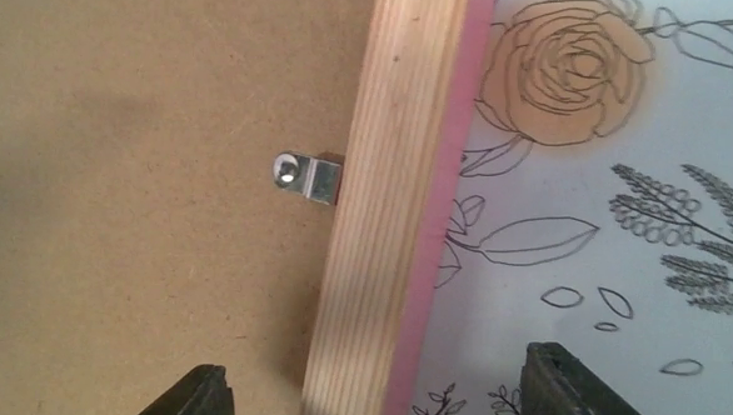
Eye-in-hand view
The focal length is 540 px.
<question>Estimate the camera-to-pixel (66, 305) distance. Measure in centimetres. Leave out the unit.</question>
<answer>12.9</answer>
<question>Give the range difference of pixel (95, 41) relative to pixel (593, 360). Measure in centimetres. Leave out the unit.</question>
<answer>2.8</answer>
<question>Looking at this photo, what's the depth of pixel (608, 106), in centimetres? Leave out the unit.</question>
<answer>9.4</answer>
